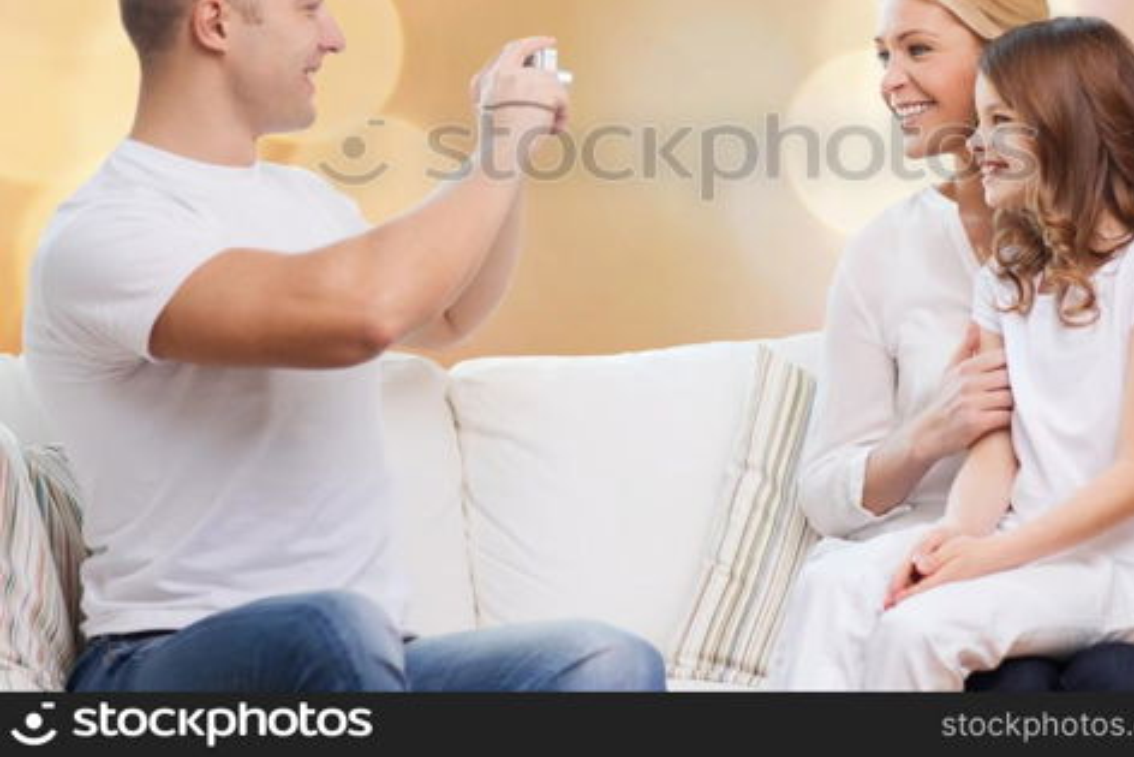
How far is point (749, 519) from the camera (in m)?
4.423
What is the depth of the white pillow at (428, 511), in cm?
440.8
